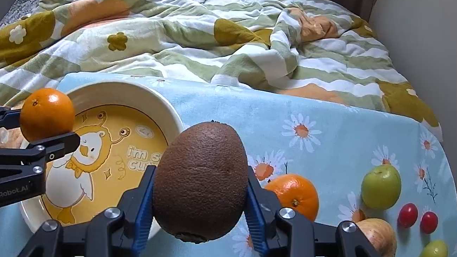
1. The plate at (125, 124) is fixed in place; which horizontal direction should the kiwi be shifted to reach it?
Left
2. Looking from the kiwi in the image, is the plate at (125, 124) up or down?
Up
3. What depth direction, closer to the camera or farther from it, takes the kiwi to the plate at (125, 124)?
Farther
